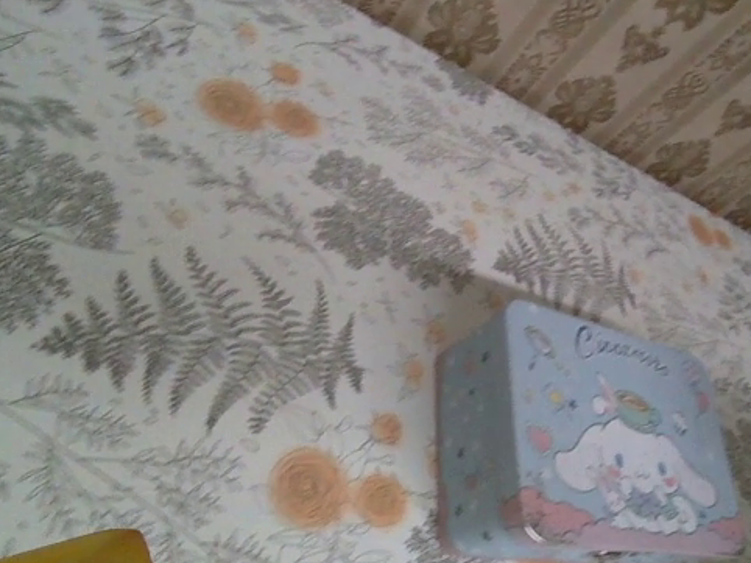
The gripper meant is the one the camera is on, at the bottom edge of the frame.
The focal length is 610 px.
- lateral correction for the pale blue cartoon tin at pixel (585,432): right
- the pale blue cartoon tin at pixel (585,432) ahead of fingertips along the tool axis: 19.5 cm
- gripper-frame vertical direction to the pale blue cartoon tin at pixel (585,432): down
